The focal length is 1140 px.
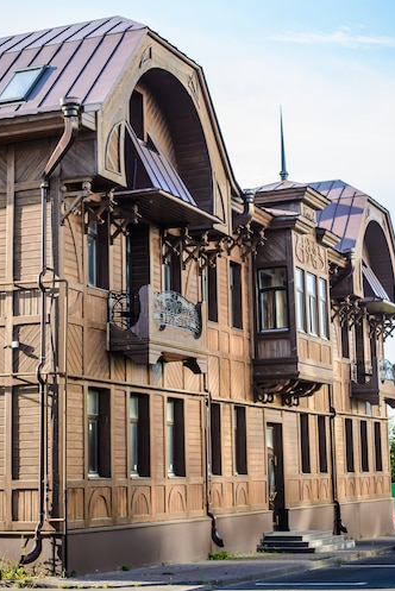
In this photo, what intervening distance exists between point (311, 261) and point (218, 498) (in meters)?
7.71

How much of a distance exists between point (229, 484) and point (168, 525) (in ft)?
12.7

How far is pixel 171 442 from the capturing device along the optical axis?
2533 cm

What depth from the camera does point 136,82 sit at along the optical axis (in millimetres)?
22417

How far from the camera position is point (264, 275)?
30.3 metres

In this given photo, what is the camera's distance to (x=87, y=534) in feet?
68.0

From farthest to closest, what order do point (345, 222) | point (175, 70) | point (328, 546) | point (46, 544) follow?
1. point (345, 222)
2. point (328, 546)
3. point (175, 70)
4. point (46, 544)

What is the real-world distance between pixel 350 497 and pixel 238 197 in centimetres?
1343

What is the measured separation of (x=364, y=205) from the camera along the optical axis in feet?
123

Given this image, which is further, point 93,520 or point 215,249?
point 215,249

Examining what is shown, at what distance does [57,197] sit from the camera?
821 inches

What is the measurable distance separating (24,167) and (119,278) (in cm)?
316

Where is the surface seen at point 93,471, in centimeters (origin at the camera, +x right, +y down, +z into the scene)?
(-200, 338, 2188)

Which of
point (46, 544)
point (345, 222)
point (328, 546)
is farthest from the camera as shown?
point (345, 222)

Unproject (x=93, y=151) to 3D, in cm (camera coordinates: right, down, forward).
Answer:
(-191, -265, 2080)

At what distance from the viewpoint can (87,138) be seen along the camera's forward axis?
20.9 meters

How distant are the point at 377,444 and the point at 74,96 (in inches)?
963

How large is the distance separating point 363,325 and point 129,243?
1696 centimetres

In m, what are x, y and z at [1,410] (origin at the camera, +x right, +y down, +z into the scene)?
(-3.57, 2.10, 20.76)

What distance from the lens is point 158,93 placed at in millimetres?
24911

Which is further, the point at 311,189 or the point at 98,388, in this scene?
the point at 311,189

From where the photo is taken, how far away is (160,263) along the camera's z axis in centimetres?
2470

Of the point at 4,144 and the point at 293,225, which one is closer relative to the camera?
the point at 4,144
